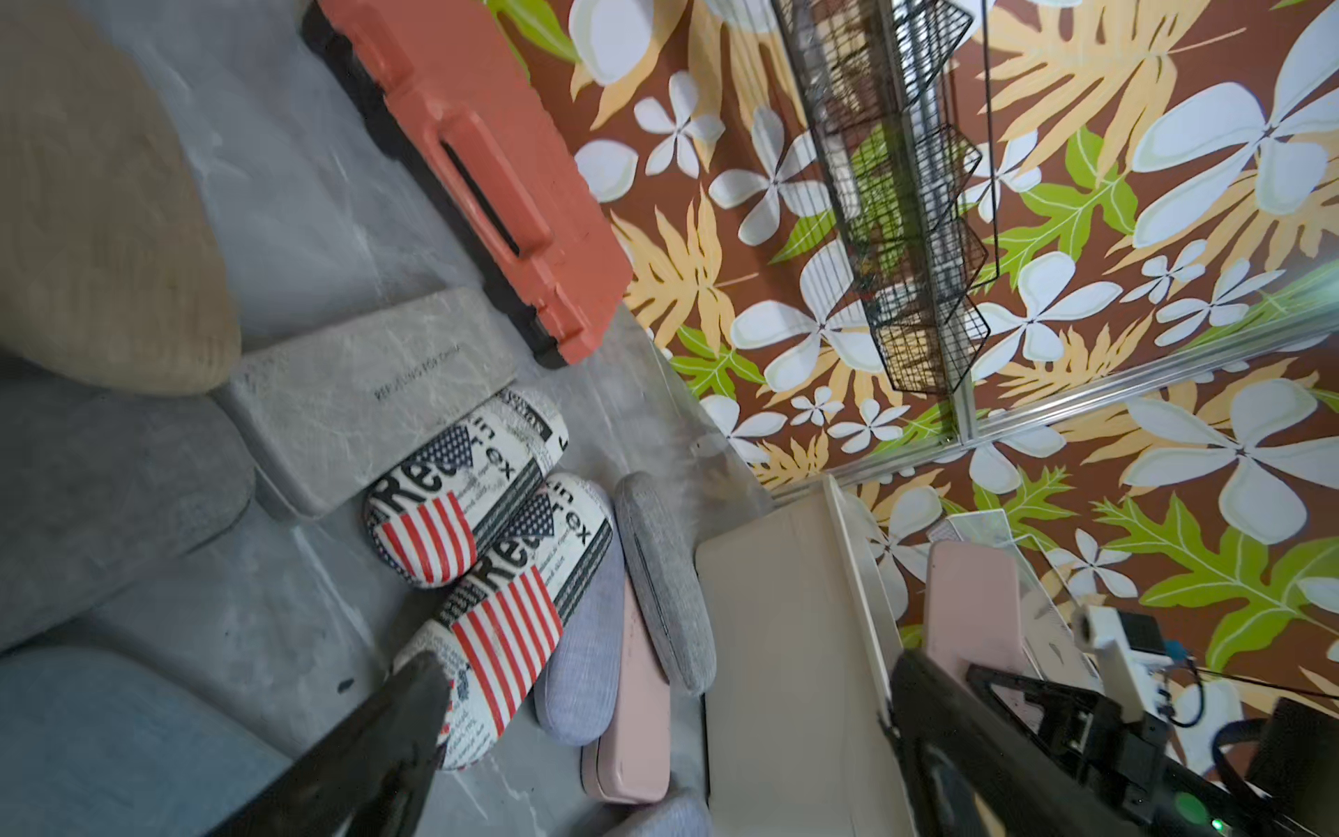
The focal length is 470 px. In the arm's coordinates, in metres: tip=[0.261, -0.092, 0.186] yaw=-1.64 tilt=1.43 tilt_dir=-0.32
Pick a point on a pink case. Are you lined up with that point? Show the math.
Pink case: at (625, 762)
Where the gripper would land if it went straight down: (262, 766)
Offset right in the image ≈ 0.202 m
Offset up in the image ≈ 0.037 m
Image right, in the arm's axes = (cos(yaw), sin(yaw)) = (cos(-1.64), sin(-1.64)) = (-0.069, -0.998)
Image up, in the arm's axes = (-sin(yaw), cos(yaw)) = (0.998, -0.069)
Move = offset right · image right + offset up · image up = 0.202 · (-0.069, -0.998) + 0.037 · (0.998, -0.069) = (0.023, -0.204) m
Target = tip + move = (0.261, -0.092) + (0.023, -0.204) = (0.284, -0.296) m
Length of the move = √(0.023² + (-0.204)²) = 0.205 m
Lined up (within 0.02 m)? 0.205 ≥ 0.02, so no
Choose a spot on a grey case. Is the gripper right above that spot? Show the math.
Grey case: at (337, 399)
Where the gripper would land if it went straight down: (262, 766)
Offset right in the image ≈ -0.040 m (as if seen from straight overhead; perspective puts the point's pixel right of the landing spot)
Offset up in the image ≈ 0.119 m
Image right, in the arm's axes = (cos(yaw), sin(yaw)) = (cos(-1.64), sin(-1.64)) = (-0.069, -0.998)
Image up, in the arm's axes = (-sin(yaw), cos(yaw)) = (0.998, -0.069)
Move = offset right · image right + offset up · image up = -0.040 · (-0.069, -0.998) + 0.119 · (0.998, -0.069) = (0.122, 0.032) m
Target = tip + move = (0.261, -0.092) + (0.122, 0.032) = (0.383, -0.060) m
Length of the move = √(0.122² + 0.032²) = 0.126 m
Lined up (within 0.02 m)? 0.126 ≥ 0.02, so no
